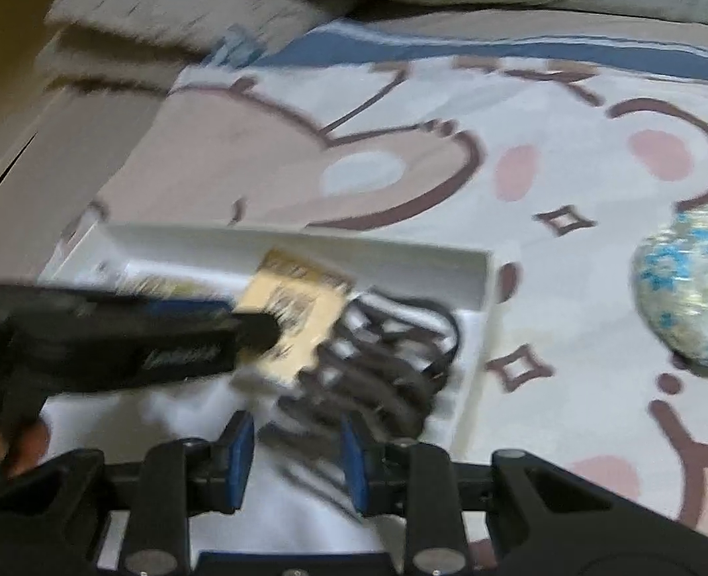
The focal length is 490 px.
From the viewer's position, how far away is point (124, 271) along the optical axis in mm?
378

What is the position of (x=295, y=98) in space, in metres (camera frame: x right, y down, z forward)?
(-0.051, -0.174, 0.429)

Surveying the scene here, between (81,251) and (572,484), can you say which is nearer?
(572,484)

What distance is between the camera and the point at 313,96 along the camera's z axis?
0.425 metres

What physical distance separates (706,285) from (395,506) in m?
0.204

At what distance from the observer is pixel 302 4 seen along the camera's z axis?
553mm

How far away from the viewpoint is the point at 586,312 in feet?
0.786

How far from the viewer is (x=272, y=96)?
43.6 cm

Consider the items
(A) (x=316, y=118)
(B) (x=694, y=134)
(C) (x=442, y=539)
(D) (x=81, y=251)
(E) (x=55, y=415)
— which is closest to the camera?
(C) (x=442, y=539)

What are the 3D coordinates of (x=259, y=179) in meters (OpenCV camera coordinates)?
(-0.078, -0.091, 0.399)

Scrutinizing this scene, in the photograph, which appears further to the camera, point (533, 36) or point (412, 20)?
point (412, 20)

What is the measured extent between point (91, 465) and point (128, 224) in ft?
1.011

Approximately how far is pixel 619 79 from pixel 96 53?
69.5cm

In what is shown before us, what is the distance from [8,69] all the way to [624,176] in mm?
1059

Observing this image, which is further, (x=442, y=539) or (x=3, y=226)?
(x=3, y=226)

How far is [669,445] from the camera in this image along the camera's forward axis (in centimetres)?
18.6

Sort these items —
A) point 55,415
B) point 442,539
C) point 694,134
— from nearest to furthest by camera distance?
point 442,539
point 694,134
point 55,415

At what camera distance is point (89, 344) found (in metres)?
0.126

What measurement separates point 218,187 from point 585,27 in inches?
15.63

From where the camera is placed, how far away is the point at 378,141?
372 millimetres

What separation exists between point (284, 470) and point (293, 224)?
0.597ft

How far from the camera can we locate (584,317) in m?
0.238

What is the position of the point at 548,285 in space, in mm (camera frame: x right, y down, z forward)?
(107, -2, 256)
